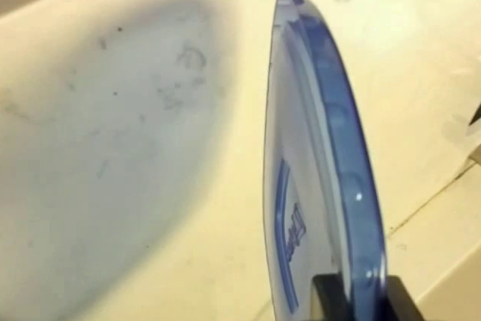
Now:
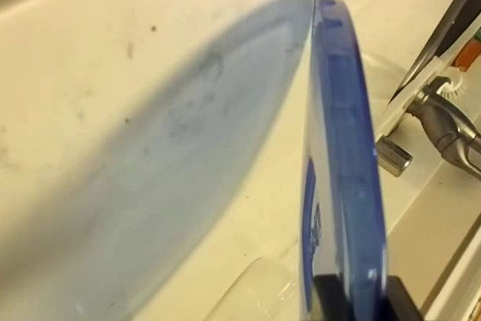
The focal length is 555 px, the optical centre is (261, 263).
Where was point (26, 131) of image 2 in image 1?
[28, 93]
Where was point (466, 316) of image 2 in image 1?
out of view
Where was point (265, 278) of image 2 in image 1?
hidden
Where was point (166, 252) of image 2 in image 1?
[195, 210]
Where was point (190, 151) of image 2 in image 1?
[192, 124]
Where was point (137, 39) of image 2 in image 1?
[107, 36]
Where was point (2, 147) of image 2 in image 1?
[12, 102]
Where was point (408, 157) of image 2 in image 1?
out of view
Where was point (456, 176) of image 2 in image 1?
out of view
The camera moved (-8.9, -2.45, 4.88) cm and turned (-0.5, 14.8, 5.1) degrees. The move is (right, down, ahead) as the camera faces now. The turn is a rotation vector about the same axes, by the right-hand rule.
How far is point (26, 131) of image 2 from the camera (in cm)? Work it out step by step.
Same point in image 1: (28, 93)
Lens distortion: small
With the camera's turn undone = (28, 93) rotated by (0.5, -14.8, -5.1) degrees = (-185, 91)
Disparity in x = -185 - 26 = -211 px
Pixels from centre = -185 - 261 = -446 px
Depth = (focal length * move right - pixels from centre * move ahead) / disparity = (555 * (-8.9) - (-446) * 4.88) / (-211) = (-4939.5 - (-2176.48)) / (-211) = -2763.02 / (-211) = 13.1 cm
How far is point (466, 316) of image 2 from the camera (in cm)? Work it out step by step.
Same point in image 1: out of view, so can't triangulate
Depth ~ 87.2 cm
